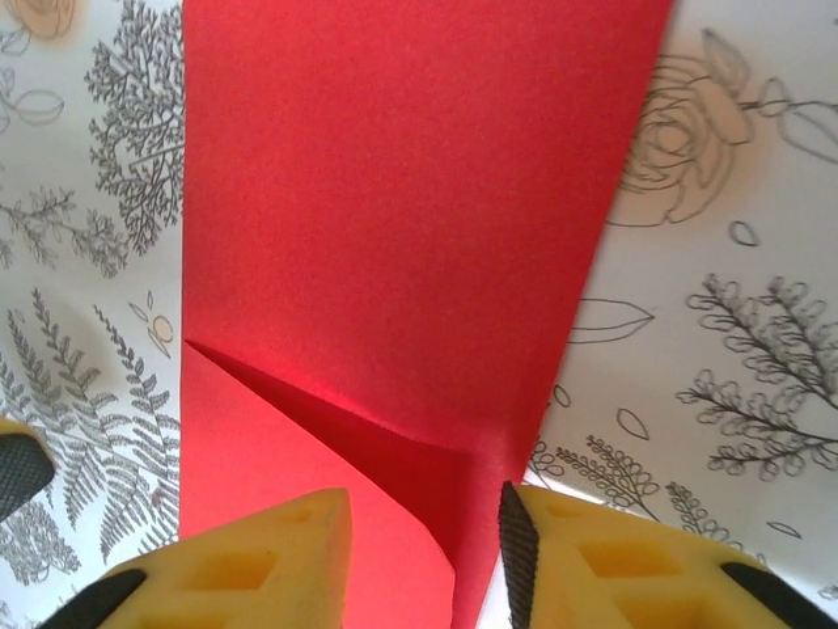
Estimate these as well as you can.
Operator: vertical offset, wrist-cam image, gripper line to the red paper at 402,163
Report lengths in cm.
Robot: 6 cm up.
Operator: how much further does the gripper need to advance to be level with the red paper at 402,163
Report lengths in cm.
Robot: About 3 cm.
